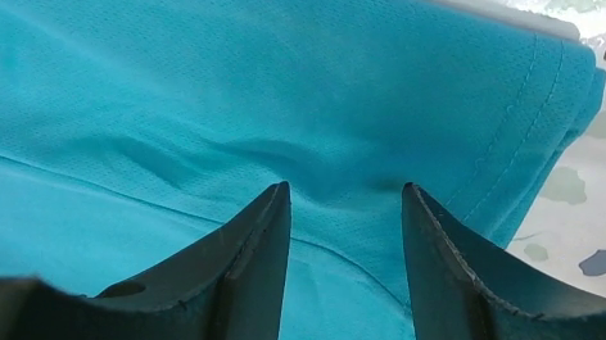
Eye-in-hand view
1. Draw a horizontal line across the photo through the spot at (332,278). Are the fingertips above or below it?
above
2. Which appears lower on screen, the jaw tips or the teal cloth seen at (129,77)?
the jaw tips
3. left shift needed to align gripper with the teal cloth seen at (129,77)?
yes
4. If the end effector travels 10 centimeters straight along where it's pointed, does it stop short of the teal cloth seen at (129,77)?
no
